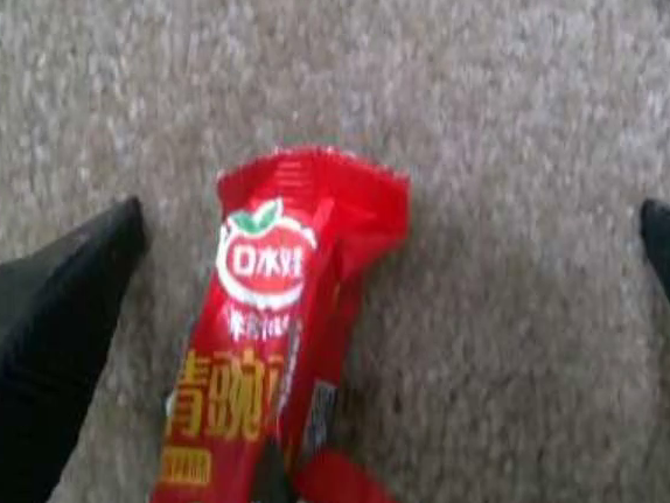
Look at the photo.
Check: the spot at pixel 605,67 nearer than 30 centimetres to camera? Format: JSON
Answer:
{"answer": true}
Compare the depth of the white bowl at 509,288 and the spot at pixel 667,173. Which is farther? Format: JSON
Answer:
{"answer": null}
At what distance from the camera does the spot at pixel 132,472 appear (centimeters)? Format: JSON
Answer:
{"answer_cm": 13.1}
Point to the red snack wrapper, then give the depth in centimeters. Format: JSON
Answer:
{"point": [270, 351], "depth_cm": 10.9}
